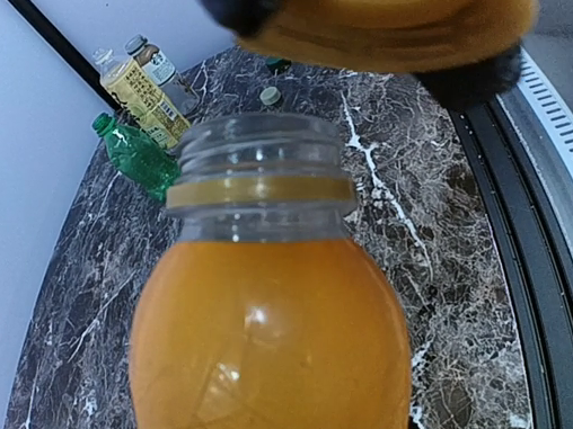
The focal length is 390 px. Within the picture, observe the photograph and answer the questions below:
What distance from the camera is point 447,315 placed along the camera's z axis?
0.28m

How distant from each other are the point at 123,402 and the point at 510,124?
50.8 centimetres

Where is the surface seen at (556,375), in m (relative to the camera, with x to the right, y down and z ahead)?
(0.191, 0.112, 0.210)

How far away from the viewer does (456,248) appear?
0.30 meters

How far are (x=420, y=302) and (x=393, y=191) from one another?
11.8 centimetres

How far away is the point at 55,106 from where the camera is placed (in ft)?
2.50

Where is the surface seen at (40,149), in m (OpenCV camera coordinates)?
(-0.524, -0.141, 0.702)

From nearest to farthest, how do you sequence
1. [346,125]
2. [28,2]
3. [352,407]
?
[352,407]
[346,125]
[28,2]

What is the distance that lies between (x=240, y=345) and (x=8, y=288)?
2.340ft

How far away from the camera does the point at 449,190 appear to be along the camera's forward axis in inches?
13.29

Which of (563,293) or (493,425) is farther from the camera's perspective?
(563,293)

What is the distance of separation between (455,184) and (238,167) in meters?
0.32

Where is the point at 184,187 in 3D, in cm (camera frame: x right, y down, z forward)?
(-1.8, -0.5, 6.8)

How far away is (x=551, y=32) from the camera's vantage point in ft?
1.22

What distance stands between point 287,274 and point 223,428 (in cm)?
2.6

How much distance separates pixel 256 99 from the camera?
1.919ft

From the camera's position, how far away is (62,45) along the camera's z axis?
0.79 m

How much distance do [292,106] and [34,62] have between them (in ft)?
2.15

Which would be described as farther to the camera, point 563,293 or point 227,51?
point 227,51

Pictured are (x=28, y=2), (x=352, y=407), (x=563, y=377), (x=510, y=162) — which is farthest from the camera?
(x=28, y=2)

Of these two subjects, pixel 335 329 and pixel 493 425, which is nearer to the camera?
pixel 335 329

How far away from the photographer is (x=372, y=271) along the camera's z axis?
7.2 cm

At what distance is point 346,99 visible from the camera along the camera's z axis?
18.95 inches
